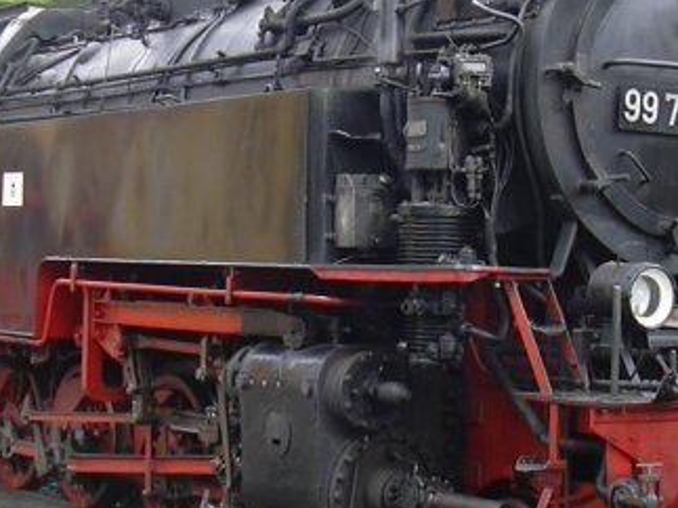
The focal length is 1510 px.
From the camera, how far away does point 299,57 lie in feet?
24.5

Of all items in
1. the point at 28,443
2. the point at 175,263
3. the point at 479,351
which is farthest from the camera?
the point at 28,443

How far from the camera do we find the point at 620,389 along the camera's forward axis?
229 inches

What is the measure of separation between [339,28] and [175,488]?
264cm

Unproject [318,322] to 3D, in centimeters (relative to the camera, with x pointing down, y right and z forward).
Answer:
(31, -9, 681)

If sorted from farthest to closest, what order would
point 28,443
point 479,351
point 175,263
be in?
point 28,443
point 175,263
point 479,351

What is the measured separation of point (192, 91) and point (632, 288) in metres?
3.30

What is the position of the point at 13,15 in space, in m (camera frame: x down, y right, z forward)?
(-1.76, -2.40, 11.27)

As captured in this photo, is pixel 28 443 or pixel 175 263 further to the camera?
pixel 28 443

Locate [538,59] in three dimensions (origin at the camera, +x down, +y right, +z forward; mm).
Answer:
(-790, 811, 6136)

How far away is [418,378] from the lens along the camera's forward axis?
6.43 meters

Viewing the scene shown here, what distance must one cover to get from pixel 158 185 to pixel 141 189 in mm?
194

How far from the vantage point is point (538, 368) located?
5.79m

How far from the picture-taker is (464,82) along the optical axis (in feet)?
19.8

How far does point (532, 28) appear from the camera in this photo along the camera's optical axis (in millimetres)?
6176

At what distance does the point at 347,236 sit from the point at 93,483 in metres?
3.44

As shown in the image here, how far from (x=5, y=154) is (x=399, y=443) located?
3.74 m

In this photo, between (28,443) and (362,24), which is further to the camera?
(28,443)

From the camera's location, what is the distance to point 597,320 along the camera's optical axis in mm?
6197

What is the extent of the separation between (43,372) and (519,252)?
3842 millimetres

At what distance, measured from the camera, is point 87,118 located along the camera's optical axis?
323 inches

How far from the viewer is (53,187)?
8.55 metres

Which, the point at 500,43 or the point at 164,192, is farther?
the point at 164,192
